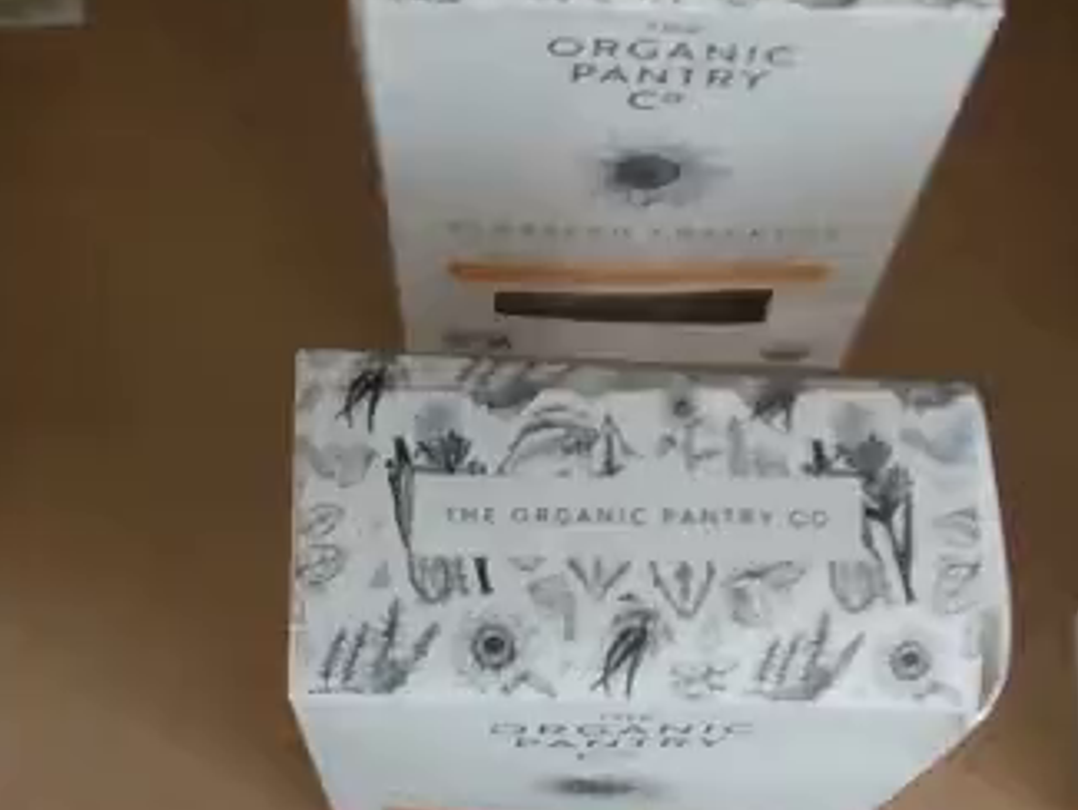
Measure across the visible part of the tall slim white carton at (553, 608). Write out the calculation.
Real size ≈ 12.4 cm
Opposite edges: (290, 595), (1009, 633)
Size in pixels = sqrt((1009 - 290)^2 + (633 - 595)^2) = 720 px
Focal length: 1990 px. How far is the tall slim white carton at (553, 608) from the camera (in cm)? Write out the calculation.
Depth = focal length * real size / size in pixels = 1990 * 12.4 / 720 = 34.3 cm
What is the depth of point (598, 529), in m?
0.344
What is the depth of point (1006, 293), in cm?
55.2
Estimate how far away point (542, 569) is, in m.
0.344
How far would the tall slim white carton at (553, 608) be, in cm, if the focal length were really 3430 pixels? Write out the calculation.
Depth = focal length * real size / size in pixels = 3430 * 12.4 / 720 = 59.1 cm
